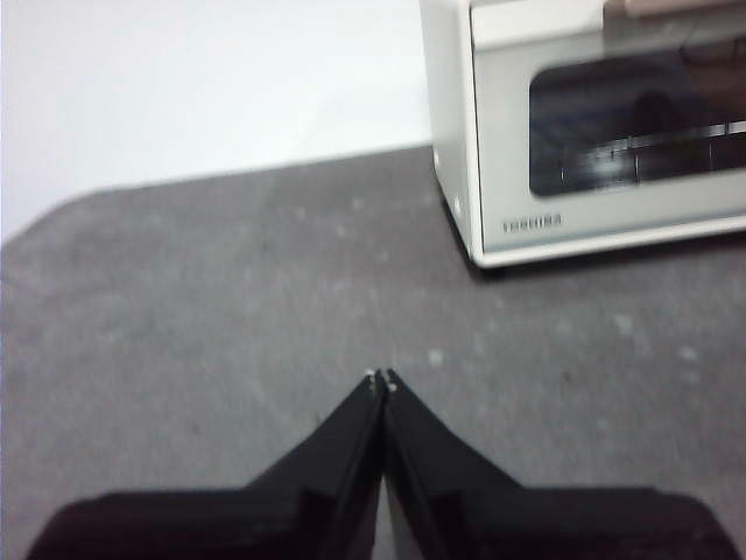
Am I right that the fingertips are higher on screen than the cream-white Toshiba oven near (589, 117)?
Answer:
no
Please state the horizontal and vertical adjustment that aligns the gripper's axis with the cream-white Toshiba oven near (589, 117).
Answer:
128 mm right, 50 mm up
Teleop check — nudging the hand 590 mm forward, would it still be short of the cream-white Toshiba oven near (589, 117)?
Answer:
no
